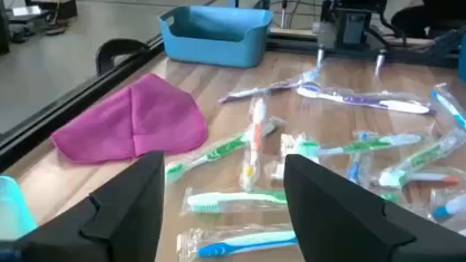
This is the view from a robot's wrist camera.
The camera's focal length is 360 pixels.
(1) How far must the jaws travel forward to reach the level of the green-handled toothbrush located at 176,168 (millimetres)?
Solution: It's 243 millimetres.
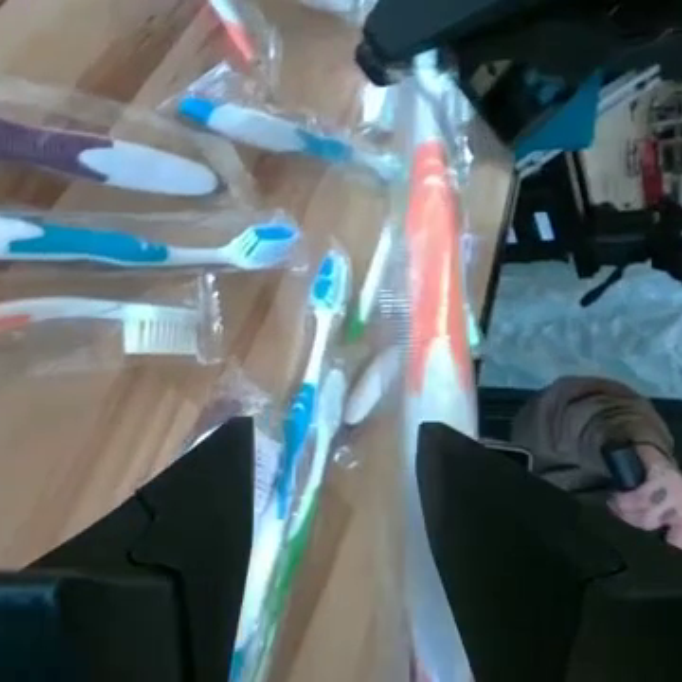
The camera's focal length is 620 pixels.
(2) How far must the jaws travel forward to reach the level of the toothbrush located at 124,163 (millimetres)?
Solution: It's 105 millimetres.
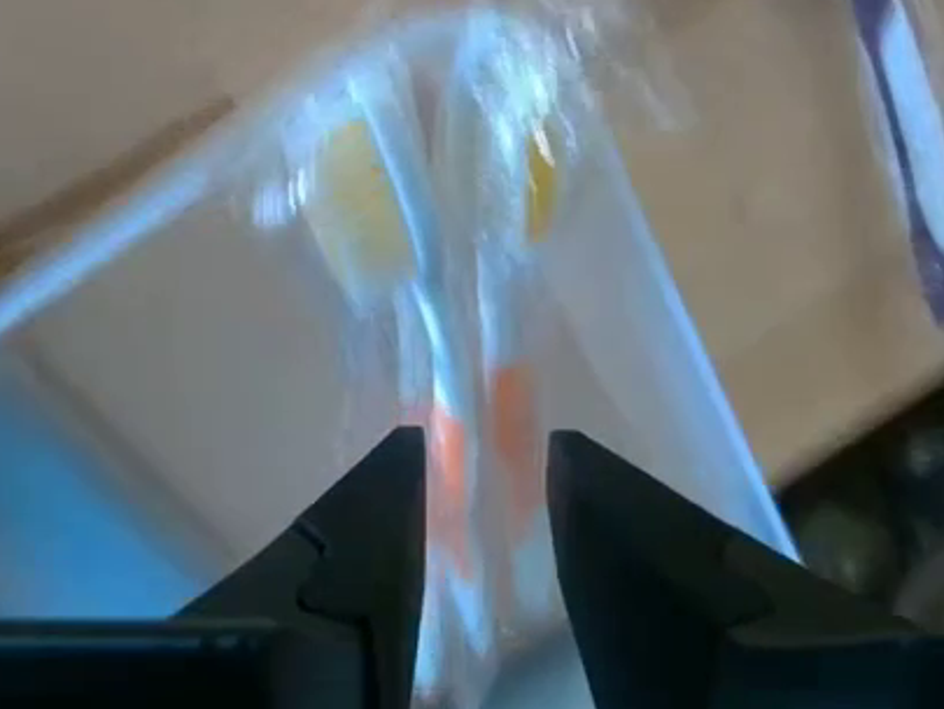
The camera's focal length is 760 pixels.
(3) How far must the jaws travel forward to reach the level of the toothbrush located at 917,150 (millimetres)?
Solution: It's 110 millimetres.
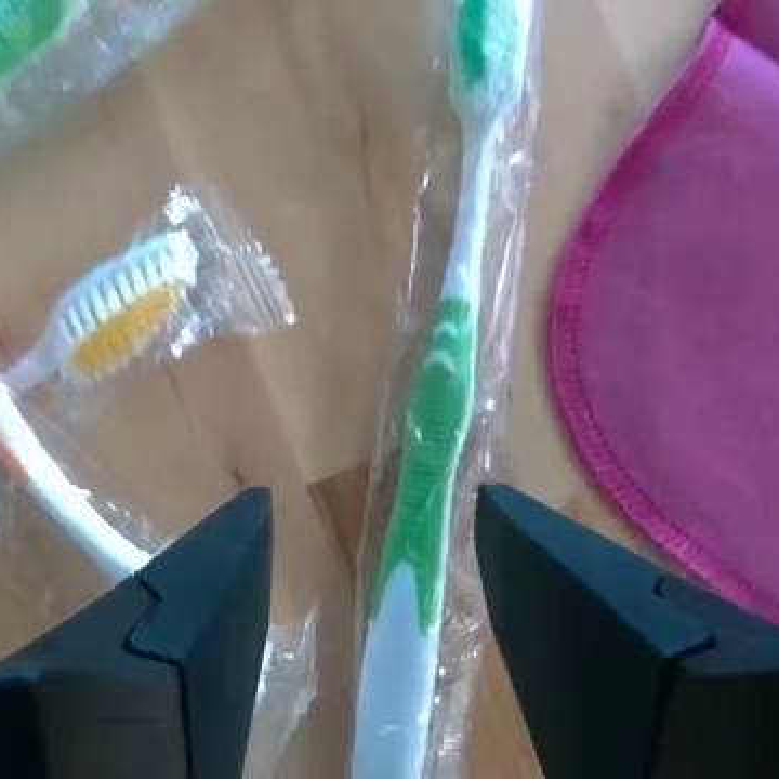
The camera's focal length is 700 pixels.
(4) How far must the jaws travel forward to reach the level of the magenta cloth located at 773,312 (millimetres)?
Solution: It's 38 millimetres.
